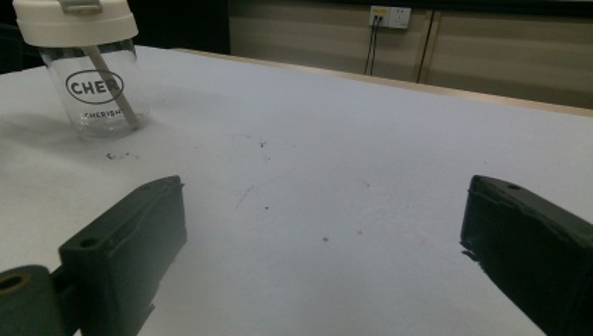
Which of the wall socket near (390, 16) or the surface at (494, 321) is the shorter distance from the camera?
Looks like the surface at (494, 321).
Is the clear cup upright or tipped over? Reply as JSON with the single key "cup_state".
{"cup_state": "upright"}
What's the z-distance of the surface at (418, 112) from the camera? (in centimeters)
Approximately 34 cm.
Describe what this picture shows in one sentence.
Two dark gripper fingers reach over a scuffed white tabletop, with a clear lidded cup at the upper left and a wall with sockets in the background.
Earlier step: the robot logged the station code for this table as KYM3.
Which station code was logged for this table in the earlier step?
The station code logged was KYM3.
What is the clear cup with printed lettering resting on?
the white tabletop
